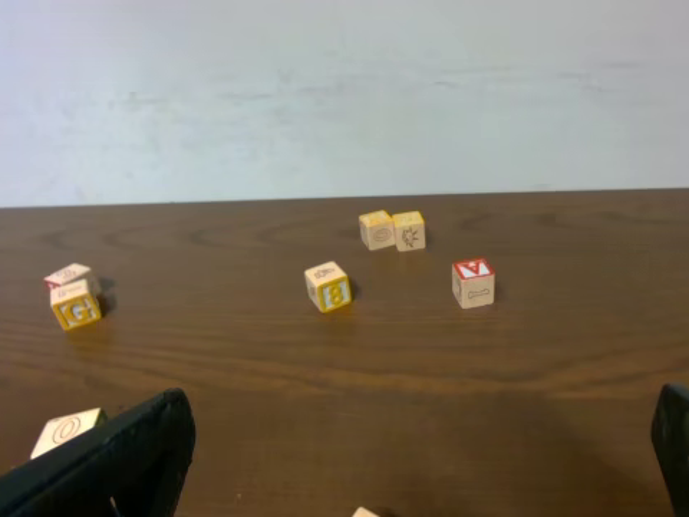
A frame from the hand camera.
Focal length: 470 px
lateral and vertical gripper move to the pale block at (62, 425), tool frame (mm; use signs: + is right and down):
[-214, 139]
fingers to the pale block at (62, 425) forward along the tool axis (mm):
139
